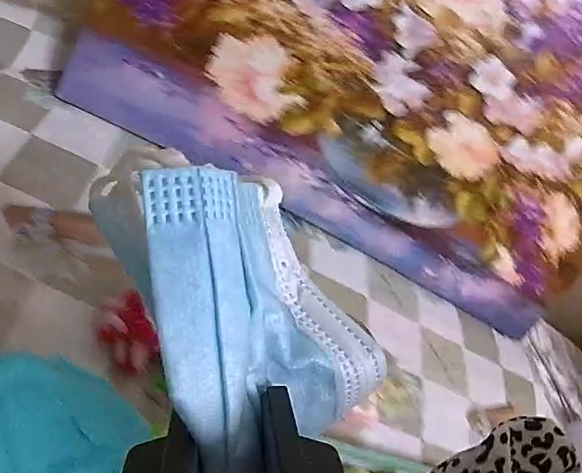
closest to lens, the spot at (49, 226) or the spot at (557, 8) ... spot at (49, 226)
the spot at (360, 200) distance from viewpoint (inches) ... 18.8
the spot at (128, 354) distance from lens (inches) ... 11.3
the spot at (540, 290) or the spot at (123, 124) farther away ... spot at (540, 290)
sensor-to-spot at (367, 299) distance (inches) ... 18.4
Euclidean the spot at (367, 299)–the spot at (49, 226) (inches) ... 11.4
